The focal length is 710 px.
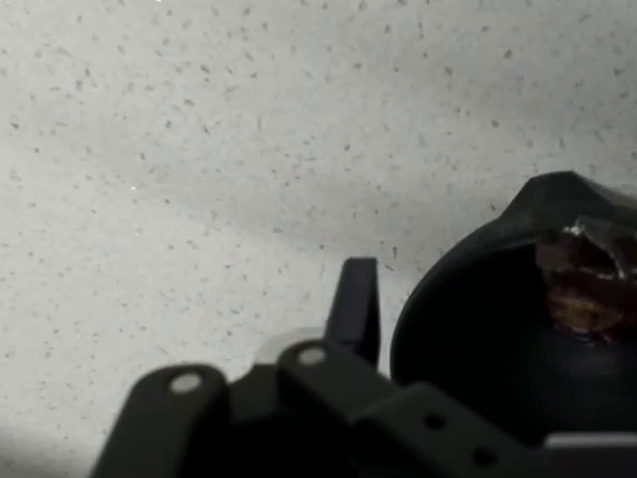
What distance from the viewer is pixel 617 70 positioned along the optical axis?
217mm

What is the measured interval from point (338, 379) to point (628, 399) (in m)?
0.180

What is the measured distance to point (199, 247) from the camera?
12.25 inches

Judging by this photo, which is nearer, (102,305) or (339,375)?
(339,375)

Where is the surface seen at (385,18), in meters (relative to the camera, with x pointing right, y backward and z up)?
(0.022, -0.230, 0.072)

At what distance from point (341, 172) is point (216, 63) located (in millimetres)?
59

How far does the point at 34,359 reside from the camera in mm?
382

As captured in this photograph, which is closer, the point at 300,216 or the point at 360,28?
the point at 360,28

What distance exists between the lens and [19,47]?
10.88 inches

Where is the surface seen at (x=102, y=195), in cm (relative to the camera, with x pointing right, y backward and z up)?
(-8.6, -30.8, 1.8)

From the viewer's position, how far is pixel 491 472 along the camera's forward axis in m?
0.081

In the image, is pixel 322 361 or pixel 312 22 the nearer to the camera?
pixel 322 361

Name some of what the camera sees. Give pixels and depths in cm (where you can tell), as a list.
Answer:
- packet (611,280)
- bowl (488,347): 24.9 cm

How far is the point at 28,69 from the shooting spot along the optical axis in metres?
0.281

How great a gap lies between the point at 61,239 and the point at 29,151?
43 mm

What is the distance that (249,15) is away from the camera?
0.243 m

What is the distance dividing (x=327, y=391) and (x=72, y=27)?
0.206 meters

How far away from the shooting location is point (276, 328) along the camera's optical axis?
328 mm
